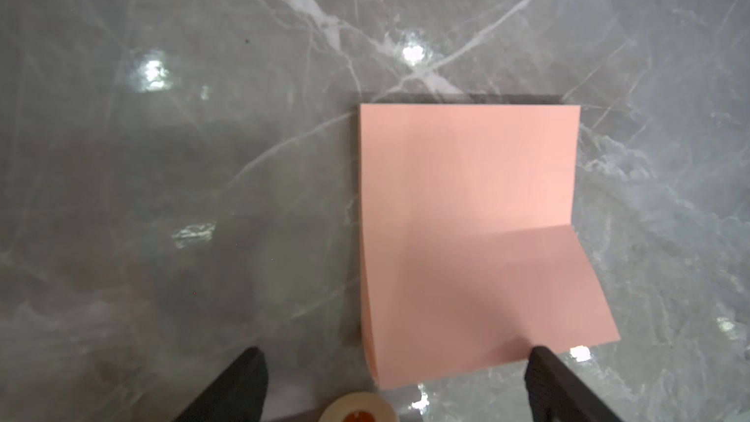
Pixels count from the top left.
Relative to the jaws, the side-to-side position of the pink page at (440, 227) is 14mm to the right.
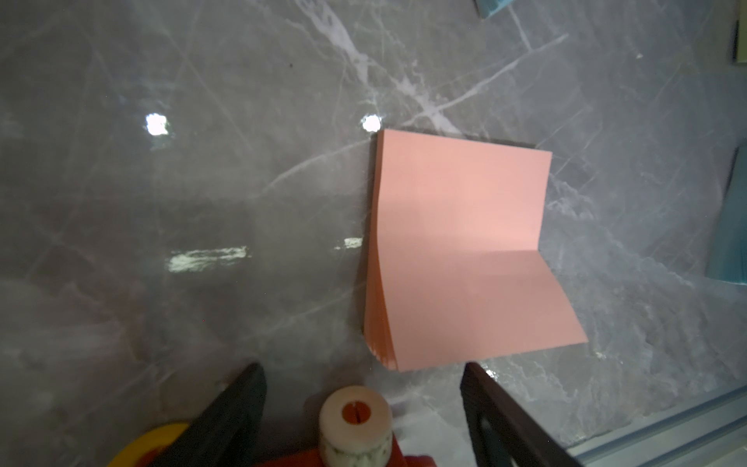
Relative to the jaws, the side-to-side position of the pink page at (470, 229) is 43mm to the right.
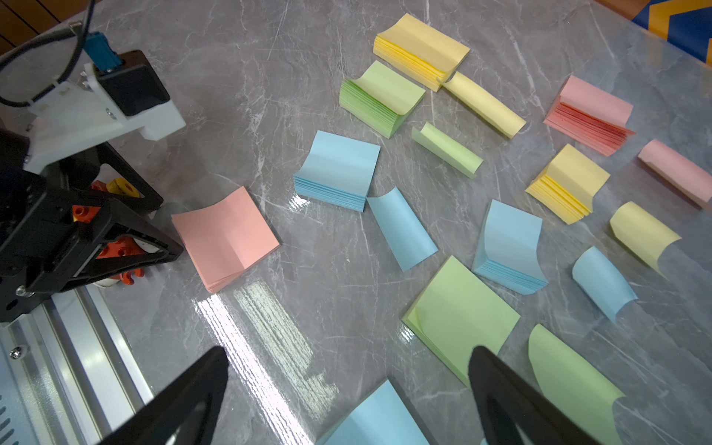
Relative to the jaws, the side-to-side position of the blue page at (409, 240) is 60mm to the right.
